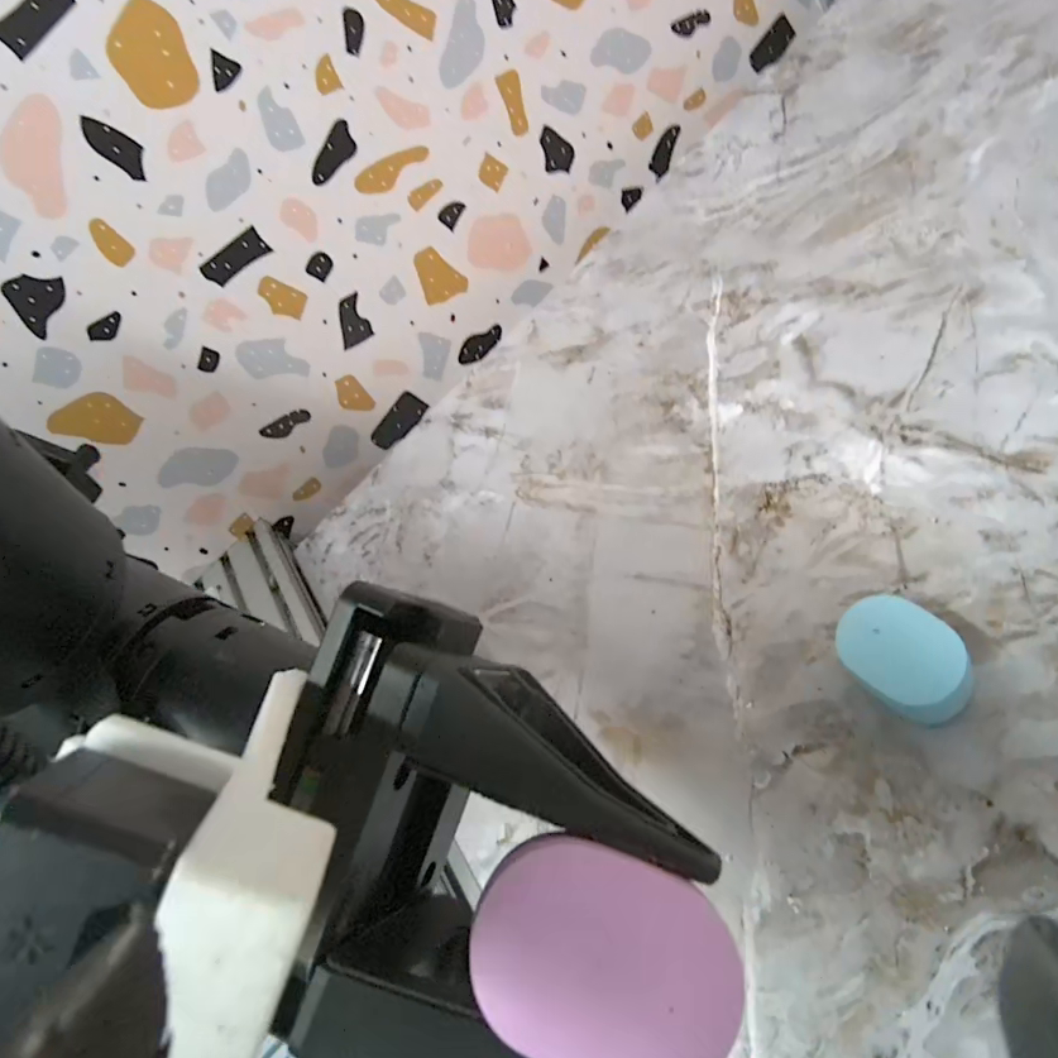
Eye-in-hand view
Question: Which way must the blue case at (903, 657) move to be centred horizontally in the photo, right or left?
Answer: left

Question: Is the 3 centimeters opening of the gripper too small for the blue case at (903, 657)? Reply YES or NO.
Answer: YES

